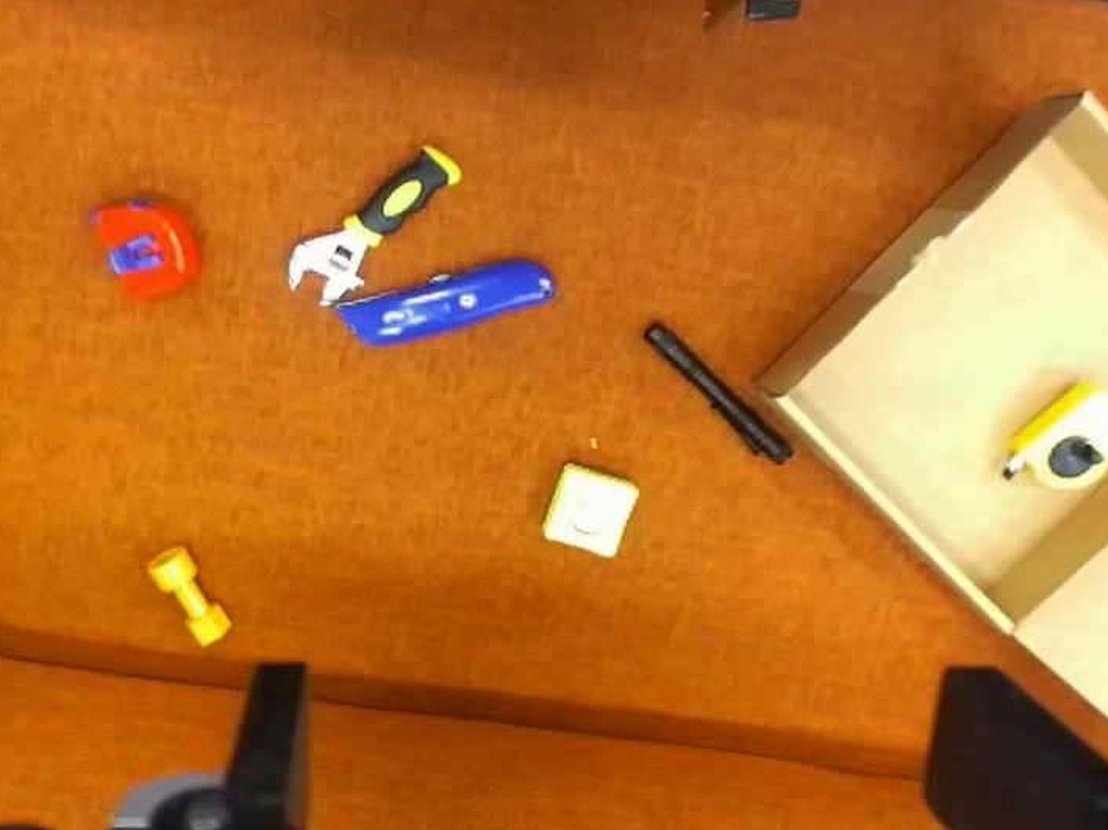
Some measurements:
Is the yellow box at (591, 510) too broad to fit between fingers with a 120 millimeters opening? Write 1 for yes and 0 for no. 0
What 3D move in camera directions (left/right, up/down, forward/back) takes the wrench at (391, 214) to the position of the yellow tape measure at (1075, 436)? right 450 millimeters, then down 141 millimeters, then forward 18 millimeters
In the photo, is the open cardboard box at (993, 313) further right or further left than the wrench at (391, 214)? right
Given that the yellow tape measure at (1075, 436) won't move, must the yellow box at (591, 510) go left or right to reach it? right
